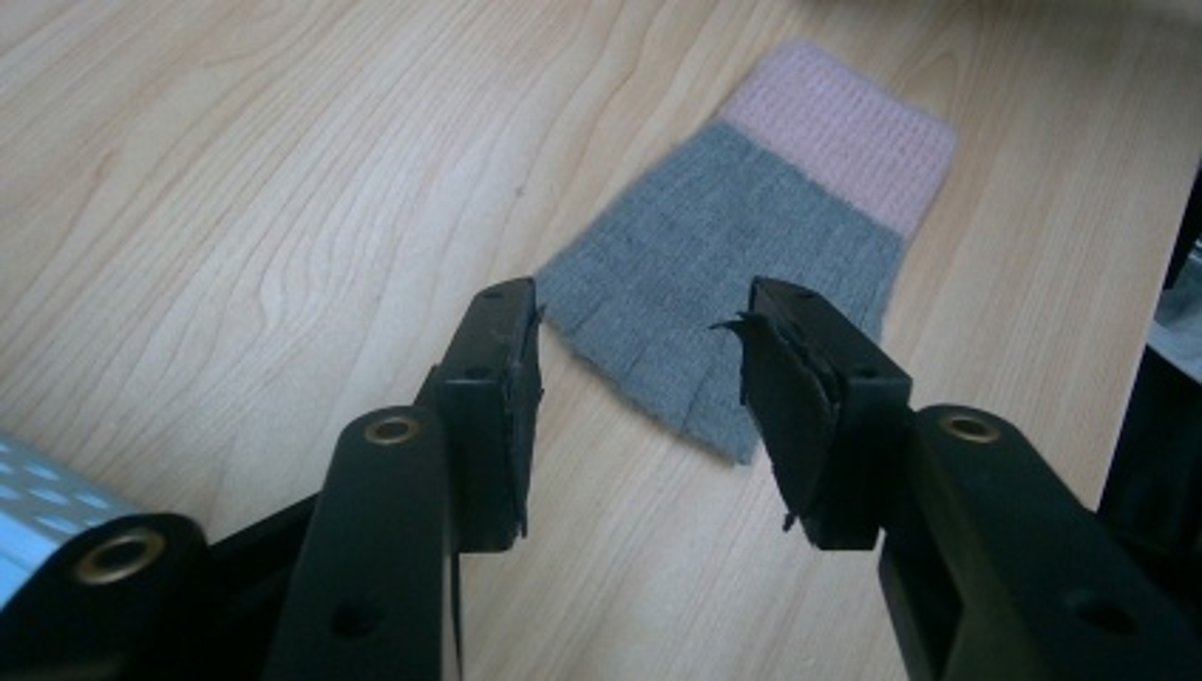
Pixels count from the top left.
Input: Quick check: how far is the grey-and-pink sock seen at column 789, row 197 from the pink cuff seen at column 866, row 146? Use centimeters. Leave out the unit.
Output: 4.5
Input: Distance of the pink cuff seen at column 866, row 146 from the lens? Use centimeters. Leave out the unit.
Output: 24.9
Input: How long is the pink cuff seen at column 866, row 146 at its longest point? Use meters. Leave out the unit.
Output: 0.087
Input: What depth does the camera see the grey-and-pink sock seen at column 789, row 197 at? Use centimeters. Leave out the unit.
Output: 23.4
